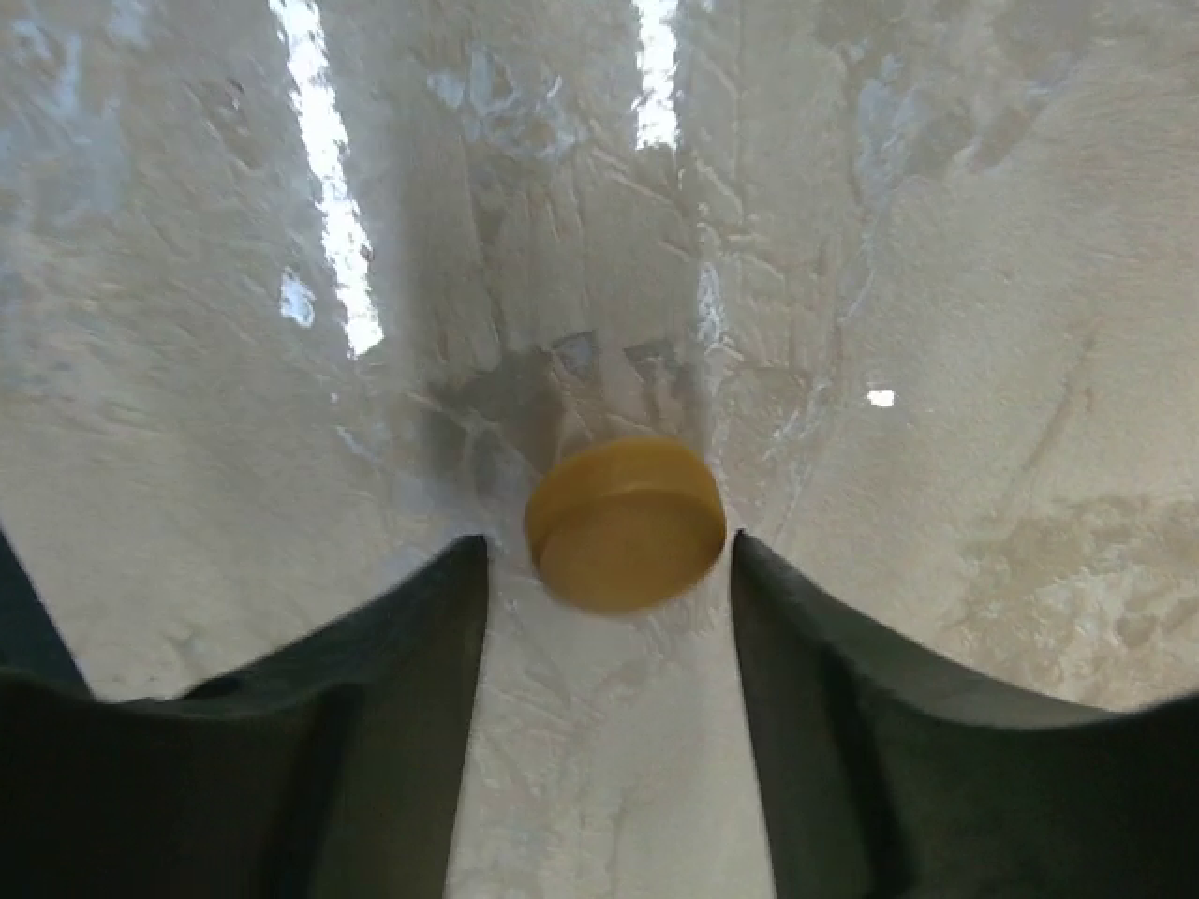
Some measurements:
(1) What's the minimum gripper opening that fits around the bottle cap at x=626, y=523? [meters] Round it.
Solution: 0.04
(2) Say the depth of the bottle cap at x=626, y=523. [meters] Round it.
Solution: 0.14
